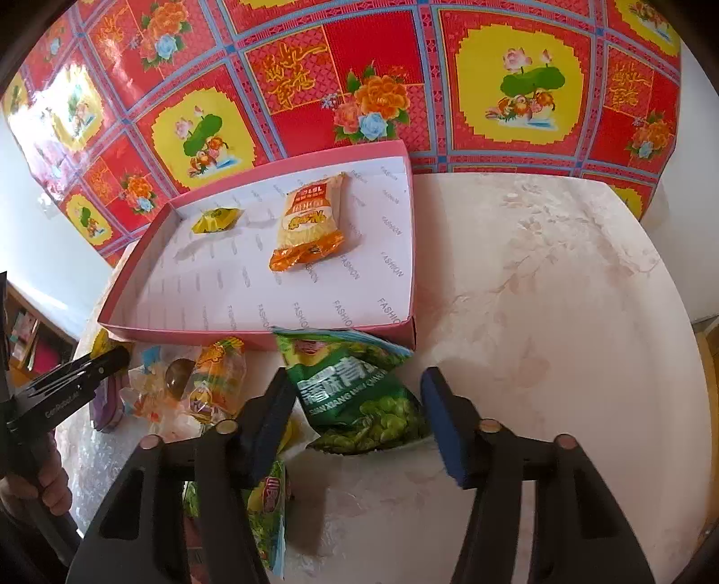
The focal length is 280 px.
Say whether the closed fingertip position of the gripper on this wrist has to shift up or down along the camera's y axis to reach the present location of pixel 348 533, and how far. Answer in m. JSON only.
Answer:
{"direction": "down", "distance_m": 0.068}

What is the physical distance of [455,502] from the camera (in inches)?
3.56

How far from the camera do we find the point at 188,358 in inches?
6.33

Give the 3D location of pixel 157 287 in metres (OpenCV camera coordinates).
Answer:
(-0.200, -0.013, 0.217)

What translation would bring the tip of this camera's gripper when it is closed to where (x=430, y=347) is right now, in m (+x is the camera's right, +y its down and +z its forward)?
(0.035, -0.013, 0.006)

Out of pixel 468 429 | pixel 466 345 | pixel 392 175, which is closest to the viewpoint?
pixel 468 429

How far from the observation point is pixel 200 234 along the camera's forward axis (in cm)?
24.5

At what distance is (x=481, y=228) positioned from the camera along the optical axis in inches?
6.75

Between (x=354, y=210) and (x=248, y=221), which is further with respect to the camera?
(x=248, y=221)

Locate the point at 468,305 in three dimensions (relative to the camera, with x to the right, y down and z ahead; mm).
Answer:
(59, 2, 143)

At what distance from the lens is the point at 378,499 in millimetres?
99

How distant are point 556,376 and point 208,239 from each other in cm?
29.2

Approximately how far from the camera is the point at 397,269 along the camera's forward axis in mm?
164

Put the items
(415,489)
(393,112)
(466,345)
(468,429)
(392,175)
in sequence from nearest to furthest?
(468,429), (415,489), (466,345), (393,112), (392,175)

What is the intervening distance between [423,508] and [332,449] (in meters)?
0.049

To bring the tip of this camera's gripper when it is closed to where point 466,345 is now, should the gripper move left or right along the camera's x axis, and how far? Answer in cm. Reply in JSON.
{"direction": "right", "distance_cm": 5.2}

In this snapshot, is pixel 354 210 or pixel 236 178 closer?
pixel 354 210

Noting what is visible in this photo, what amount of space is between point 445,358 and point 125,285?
298 millimetres

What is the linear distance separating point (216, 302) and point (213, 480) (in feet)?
0.517

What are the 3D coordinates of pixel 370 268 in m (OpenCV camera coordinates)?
(0.007, -0.020, 0.169)

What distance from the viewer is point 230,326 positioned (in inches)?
6.67

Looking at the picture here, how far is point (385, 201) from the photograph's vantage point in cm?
20.2

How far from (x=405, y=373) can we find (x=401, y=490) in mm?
57

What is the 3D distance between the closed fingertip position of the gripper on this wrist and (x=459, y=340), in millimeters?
53

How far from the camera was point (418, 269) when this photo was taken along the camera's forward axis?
6.48 inches

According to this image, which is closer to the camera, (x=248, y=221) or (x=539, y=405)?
(x=539, y=405)

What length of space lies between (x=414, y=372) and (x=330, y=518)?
0.083 meters
